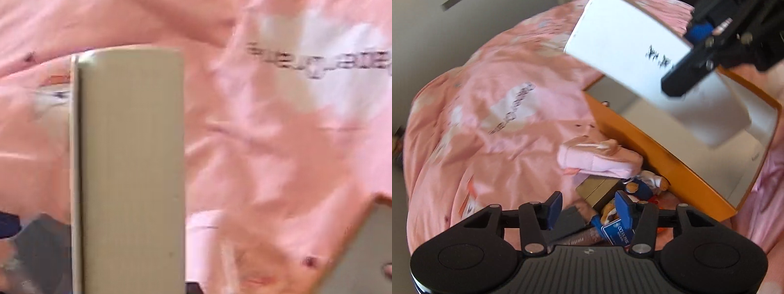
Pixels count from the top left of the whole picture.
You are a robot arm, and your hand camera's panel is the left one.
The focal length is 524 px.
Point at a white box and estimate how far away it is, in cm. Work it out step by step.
Location: (128, 230)
Edges: (72, 236), (183, 234)
Span in pixels = √((183 − 72)² + (236 − 234)²) = 111 px
Physical span ≈ 2.6 cm
Depth = focal length × physical span ÷ span in pixels = 524 × 2.6 ÷ 111 = 12.3 cm
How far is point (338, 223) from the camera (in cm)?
42.8
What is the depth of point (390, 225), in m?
0.322
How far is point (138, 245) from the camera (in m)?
0.120
